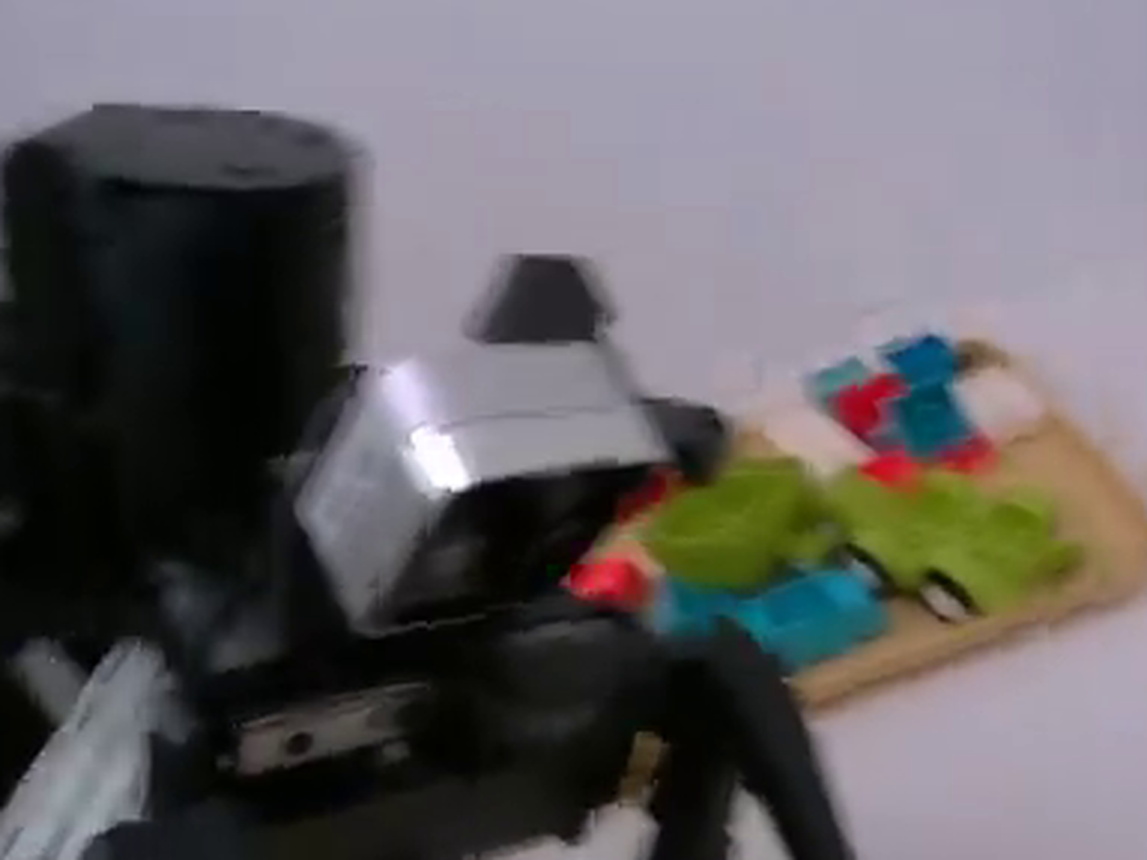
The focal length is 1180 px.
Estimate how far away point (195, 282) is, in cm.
20.4
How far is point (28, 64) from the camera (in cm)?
72.0
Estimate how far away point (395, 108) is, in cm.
73.5
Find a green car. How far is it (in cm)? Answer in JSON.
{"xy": [966, 547], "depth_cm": 45.7}
